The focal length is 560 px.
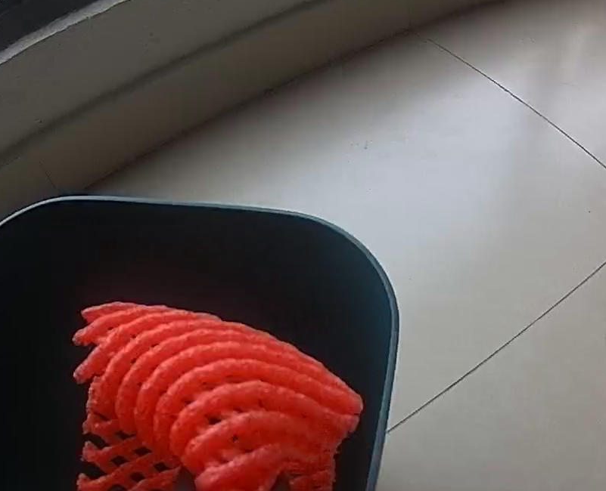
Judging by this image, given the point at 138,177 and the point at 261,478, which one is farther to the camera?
the point at 138,177

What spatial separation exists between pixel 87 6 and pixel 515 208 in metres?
0.57

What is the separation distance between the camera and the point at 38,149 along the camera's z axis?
655 mm

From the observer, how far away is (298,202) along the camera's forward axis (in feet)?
2.10

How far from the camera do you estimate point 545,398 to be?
479mm

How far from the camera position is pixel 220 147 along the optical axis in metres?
0.71

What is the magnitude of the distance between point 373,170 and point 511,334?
261 mm

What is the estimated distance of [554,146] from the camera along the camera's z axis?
70.7cm

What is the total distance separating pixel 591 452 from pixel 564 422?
1.57 inches

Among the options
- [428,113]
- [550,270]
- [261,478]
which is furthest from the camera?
[428,113]

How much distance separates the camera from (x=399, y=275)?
0.57 meters

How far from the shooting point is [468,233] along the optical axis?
0.61 metres

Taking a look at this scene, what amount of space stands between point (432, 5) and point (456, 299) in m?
0.60

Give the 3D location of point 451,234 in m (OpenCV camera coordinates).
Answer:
(0.165, -0.016, 0.608)

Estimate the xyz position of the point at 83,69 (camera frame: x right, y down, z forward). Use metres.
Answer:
(-0.264, -0.229, 0.635)

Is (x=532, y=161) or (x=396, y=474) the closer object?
(x=396, y=474)

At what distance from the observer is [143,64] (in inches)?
26.78

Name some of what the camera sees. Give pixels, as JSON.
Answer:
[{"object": "open teal trash bin", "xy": [386, 310]}, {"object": "orange foam net", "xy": [214, 399]}]
